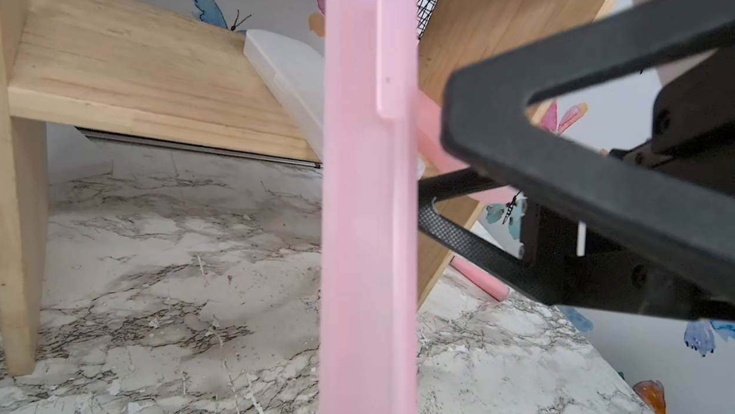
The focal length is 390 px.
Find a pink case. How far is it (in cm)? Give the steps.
Position in the image: (366, 349)
Edges: (322, 230), (416, 231)
Apparent size = sqrt((416 - 322)**2 + (231 - 230)**2) = 94 px
Real size ~ 1.9 cm
Depth = focal length * real size / apparent size = 390 * 1.9 / 94 = 7.9 cm
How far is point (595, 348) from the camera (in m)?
0.714
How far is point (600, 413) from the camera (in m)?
0.536
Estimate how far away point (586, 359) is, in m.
0.617
